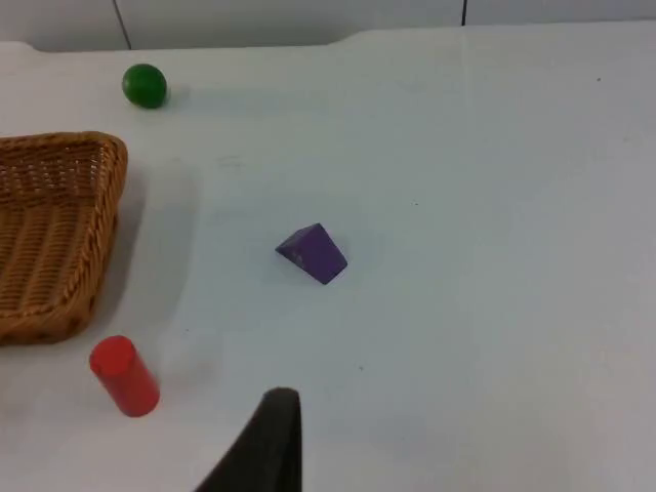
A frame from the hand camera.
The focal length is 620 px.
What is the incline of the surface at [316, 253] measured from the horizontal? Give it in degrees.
58°.

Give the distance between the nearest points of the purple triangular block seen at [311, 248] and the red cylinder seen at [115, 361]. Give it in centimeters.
13.8 cm.

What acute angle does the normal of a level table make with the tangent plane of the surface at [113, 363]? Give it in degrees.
88°.

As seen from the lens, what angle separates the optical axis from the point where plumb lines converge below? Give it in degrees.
42°.

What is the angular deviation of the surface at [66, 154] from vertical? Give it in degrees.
19°.

